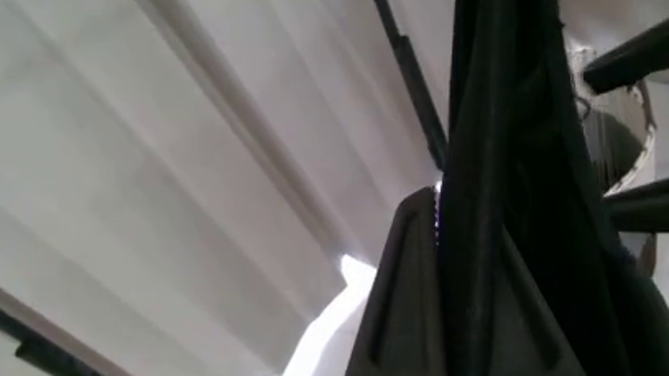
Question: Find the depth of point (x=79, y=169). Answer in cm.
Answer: 112.3

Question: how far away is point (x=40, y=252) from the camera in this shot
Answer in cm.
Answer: 114.1

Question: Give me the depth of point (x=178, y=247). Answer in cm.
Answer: 129.4

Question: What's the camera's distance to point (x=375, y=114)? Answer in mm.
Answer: 1446

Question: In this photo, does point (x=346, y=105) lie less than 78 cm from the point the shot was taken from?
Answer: no

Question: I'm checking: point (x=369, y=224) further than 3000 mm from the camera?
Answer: no

